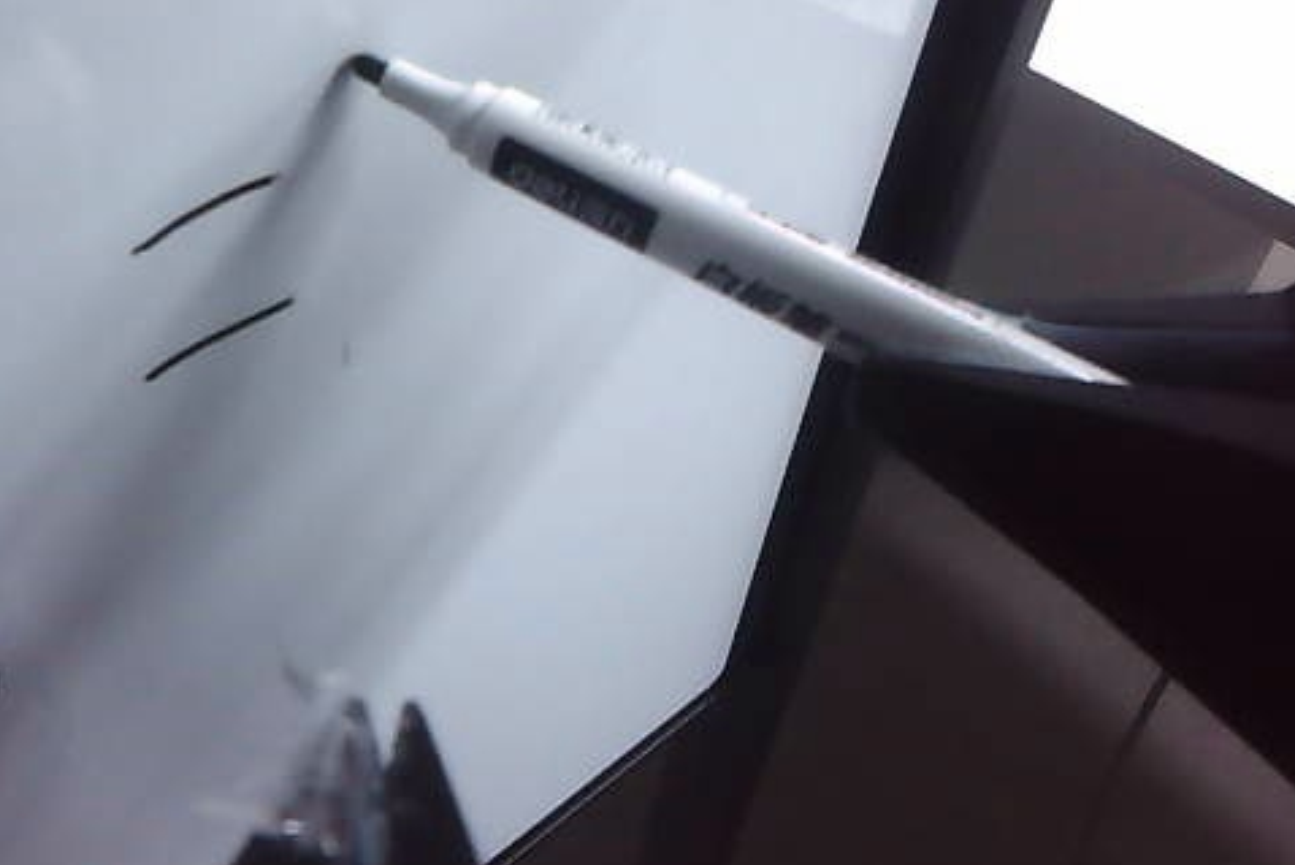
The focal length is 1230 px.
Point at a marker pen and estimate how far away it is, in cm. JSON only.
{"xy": [846, 302], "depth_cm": 18.1}
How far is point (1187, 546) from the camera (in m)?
0.162
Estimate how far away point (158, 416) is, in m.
0.225
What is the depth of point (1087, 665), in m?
1.362
